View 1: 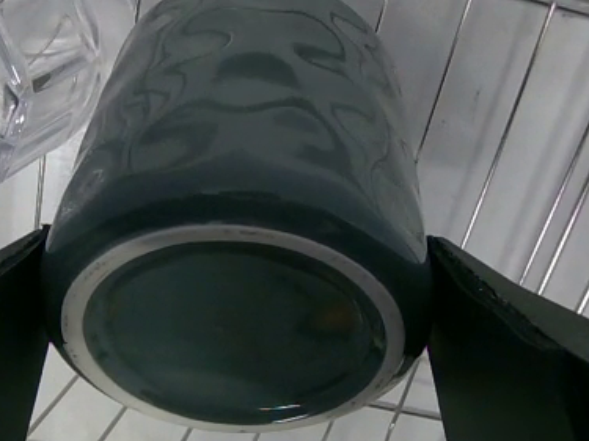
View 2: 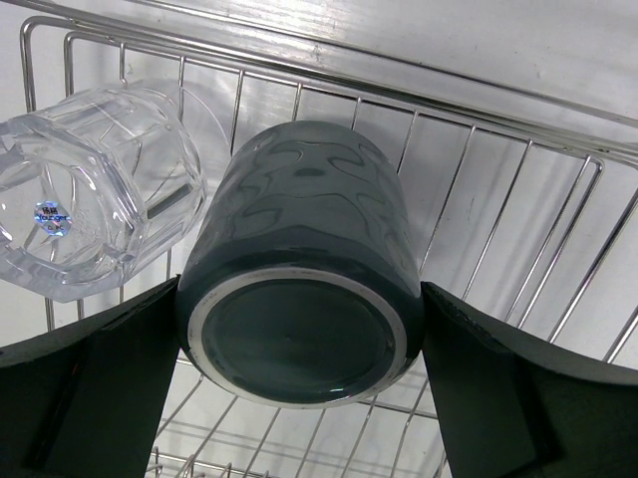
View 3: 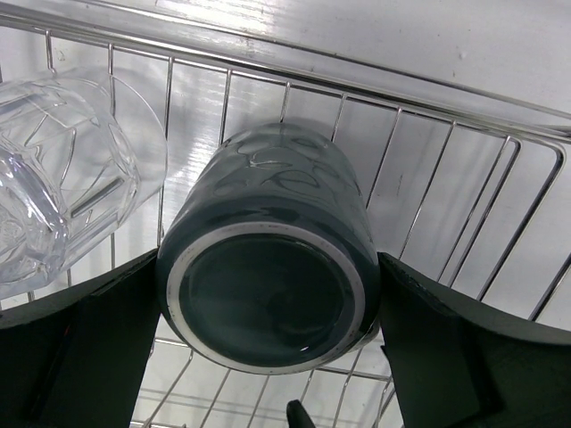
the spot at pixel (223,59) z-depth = 19.4cm.
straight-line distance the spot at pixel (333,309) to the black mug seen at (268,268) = 2.6cm.
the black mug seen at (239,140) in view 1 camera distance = 11.1cm.
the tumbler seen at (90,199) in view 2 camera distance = 13.0cm.
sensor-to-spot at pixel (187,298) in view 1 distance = 11.9cm.
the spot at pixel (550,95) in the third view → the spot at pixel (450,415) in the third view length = 20.0cm.
